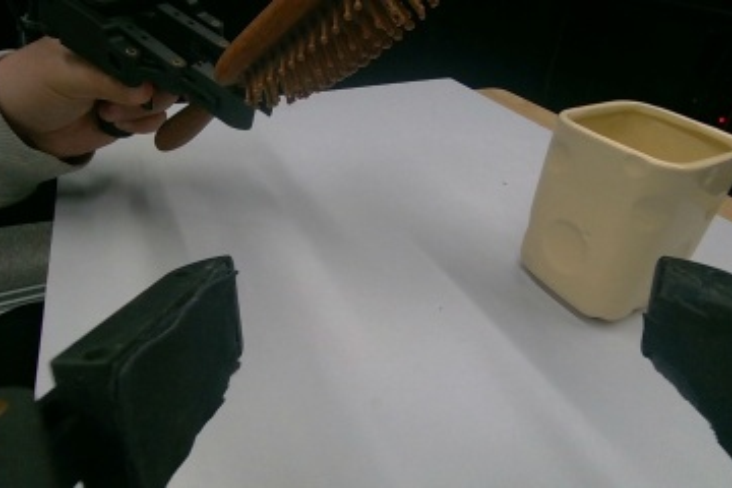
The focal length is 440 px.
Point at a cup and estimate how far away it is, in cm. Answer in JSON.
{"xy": [643, 167], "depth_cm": 21.0}
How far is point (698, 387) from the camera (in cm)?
7.8
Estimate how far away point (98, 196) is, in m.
0.344
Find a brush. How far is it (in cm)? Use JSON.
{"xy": [310, 39], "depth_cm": 18.9}
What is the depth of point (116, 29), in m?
0.241
